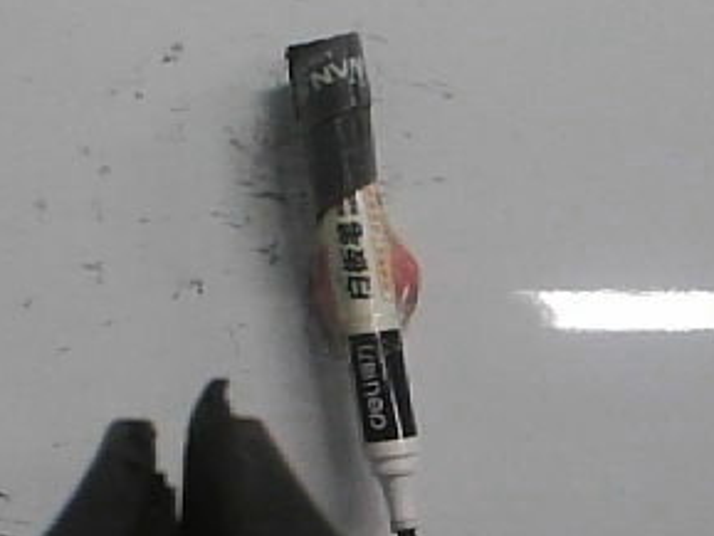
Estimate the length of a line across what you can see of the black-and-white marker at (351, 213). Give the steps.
Physical span ~ 11.3 cm
Opposite edges: (309, 43), (414, 460)
Span in pixels = sqrt((414 - 309)**2 + (460 - 43)**2) = 430 px
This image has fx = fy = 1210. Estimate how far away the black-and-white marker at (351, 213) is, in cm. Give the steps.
Depth = focal length * physical span / span in pixels = 1210 * 11.3 / 430 = 31.8 cm
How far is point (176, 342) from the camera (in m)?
0.357
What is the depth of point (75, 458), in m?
0.354
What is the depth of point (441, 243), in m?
0.355
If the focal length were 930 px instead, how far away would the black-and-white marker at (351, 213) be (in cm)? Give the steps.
Depth = focal length * physical span / span in pixels = 930 * 11.3 / 430 = 24.4 cm
